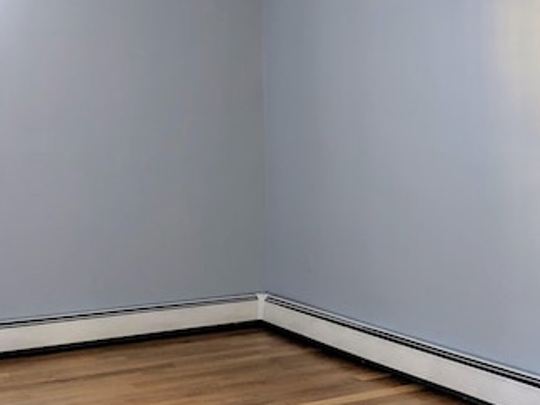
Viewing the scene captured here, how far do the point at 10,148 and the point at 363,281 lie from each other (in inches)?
72.5

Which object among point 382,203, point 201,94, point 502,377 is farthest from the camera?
point 201,94

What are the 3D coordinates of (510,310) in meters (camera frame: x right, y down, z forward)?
(0.89, 0.40, 3.03)

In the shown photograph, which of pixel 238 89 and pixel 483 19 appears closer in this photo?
pixel 483 19

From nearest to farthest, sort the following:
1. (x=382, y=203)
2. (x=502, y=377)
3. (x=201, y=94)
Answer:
(x=502, y=377) < (x=382, y=203) < (x=201, y=94)

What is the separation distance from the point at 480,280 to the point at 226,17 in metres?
2.12

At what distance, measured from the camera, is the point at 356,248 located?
3849 mm

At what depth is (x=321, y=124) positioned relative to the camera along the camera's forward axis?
4.06 m

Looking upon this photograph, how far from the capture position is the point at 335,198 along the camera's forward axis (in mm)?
3990

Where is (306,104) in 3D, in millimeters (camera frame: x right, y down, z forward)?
(191, -515, 4180)

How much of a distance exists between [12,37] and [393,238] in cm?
208

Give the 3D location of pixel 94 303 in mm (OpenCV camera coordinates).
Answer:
(-918, 527, 4142)

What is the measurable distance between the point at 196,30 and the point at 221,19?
0.17m

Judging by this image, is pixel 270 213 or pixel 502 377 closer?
pixel 502 377

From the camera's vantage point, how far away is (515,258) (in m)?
3.00

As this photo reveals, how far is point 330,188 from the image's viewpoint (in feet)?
13.2

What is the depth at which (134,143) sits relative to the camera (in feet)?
13.8

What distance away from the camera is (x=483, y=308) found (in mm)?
3153

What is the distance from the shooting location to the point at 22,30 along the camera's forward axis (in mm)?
3876

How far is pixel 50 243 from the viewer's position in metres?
4.01

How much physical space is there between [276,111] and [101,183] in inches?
41.6

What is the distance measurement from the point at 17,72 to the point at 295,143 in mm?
1487
